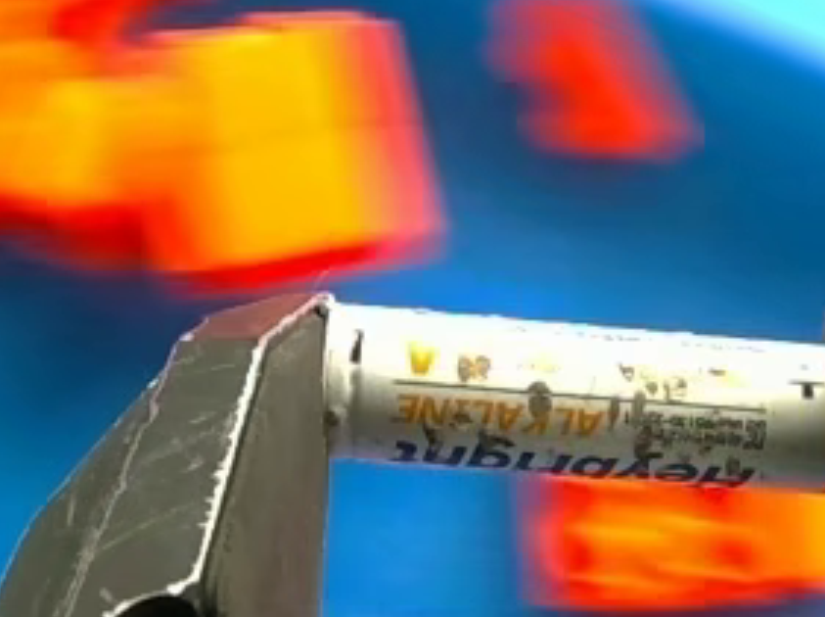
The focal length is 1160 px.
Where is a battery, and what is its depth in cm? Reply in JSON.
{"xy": [585, 401], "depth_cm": 10.6}
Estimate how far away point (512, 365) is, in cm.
10.6
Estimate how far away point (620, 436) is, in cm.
10.6
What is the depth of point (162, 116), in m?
0.17
